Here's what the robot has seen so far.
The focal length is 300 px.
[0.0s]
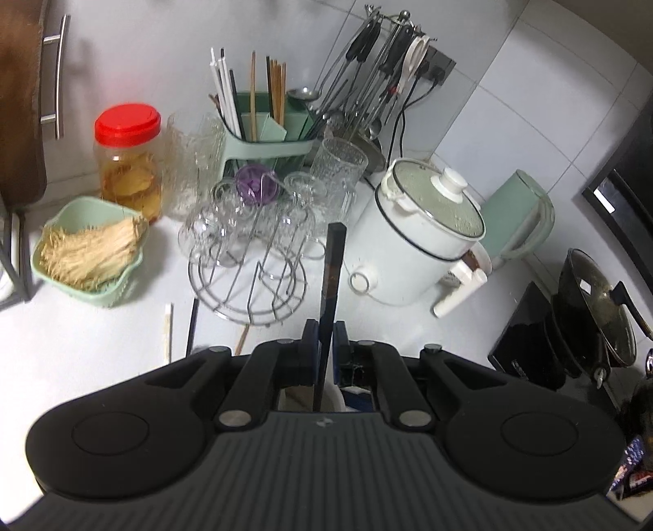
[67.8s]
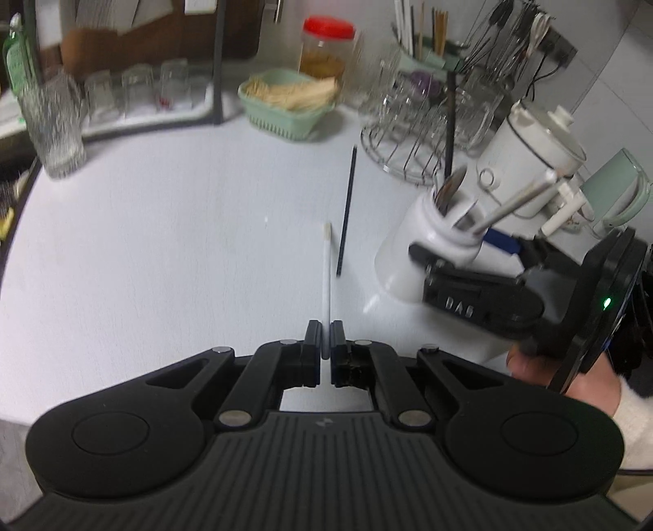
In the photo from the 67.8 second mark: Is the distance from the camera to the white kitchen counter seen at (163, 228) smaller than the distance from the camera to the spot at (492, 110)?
yes
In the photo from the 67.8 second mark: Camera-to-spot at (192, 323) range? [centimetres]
28.7 cm
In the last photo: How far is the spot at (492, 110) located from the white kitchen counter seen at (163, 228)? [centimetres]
60.0 cm
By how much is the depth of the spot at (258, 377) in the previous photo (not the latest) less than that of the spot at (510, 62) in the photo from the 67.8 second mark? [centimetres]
41.6 cm
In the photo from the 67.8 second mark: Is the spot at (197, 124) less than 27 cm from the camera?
no
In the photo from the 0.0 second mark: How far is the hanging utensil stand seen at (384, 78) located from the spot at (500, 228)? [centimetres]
44.0 cm
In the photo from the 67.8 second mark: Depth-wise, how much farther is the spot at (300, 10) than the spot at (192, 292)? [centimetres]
13.4 cm
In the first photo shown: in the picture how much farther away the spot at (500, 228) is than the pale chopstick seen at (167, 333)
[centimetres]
32.7 cm
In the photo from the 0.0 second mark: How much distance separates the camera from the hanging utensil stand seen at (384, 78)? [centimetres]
45.5 cm
